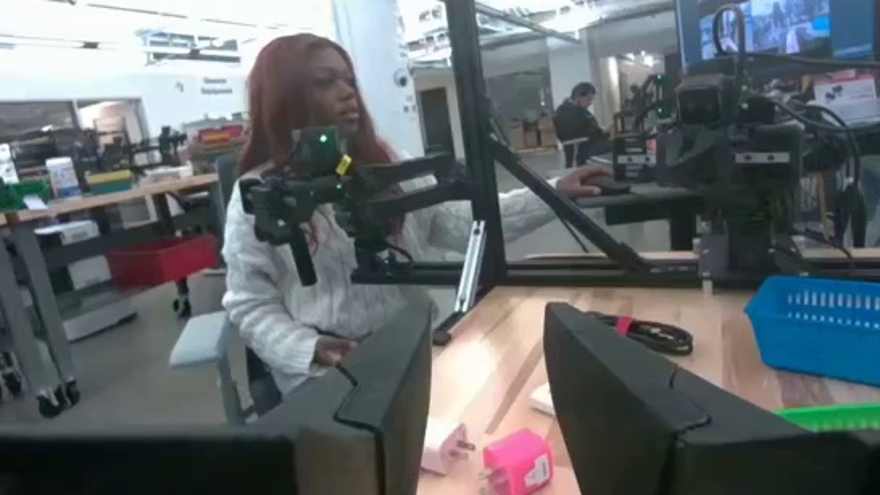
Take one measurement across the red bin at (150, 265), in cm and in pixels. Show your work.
Real size ≈ 24.5 cm
Edges: (158, 240), (167, 281)
Size in pixels = sqrt((167 - 158)^2 + (281 - 240)^2) = 42 px
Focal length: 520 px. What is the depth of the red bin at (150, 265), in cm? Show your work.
Distance = focal length * real size / size in pixels = 520 * 24.5 / 42 = 303.3 cm
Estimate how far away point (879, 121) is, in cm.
103.6
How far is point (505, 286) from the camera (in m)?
0.835
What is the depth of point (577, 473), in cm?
8.9
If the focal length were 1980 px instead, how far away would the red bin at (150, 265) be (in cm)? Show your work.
Distance = focal length * real size / size in pixels = 1980 * 24.5 / 42 = 1155.0 cm
